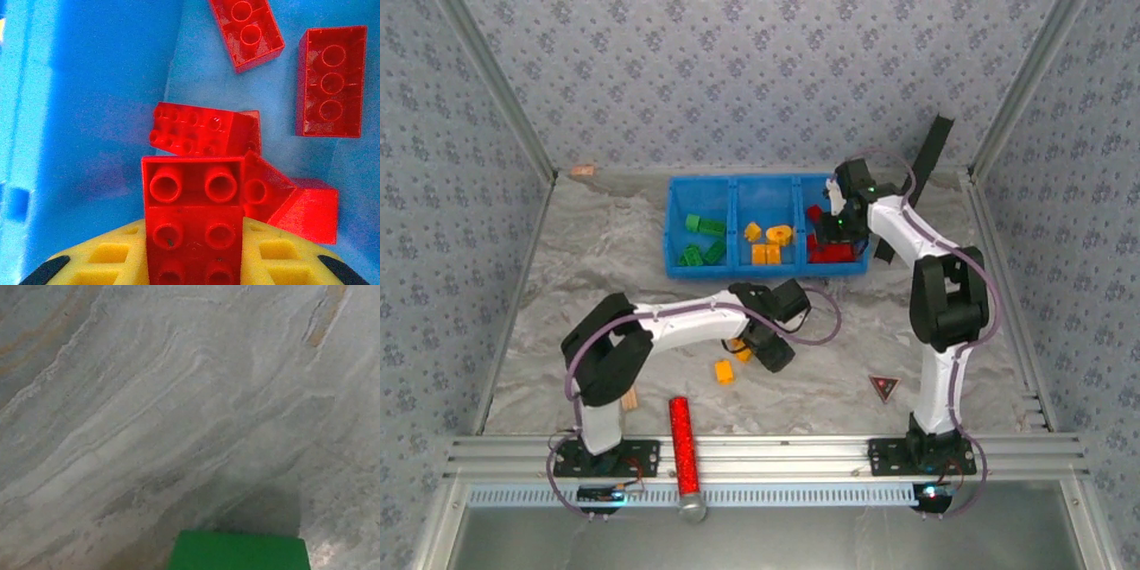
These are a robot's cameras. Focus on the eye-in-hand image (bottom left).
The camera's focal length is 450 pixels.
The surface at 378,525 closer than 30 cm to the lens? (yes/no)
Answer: yes
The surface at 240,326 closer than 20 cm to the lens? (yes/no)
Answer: yes
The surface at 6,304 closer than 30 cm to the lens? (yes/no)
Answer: yes
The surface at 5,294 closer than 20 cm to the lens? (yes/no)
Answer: yes
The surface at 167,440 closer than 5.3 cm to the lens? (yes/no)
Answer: no
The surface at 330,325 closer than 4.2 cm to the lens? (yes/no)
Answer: no
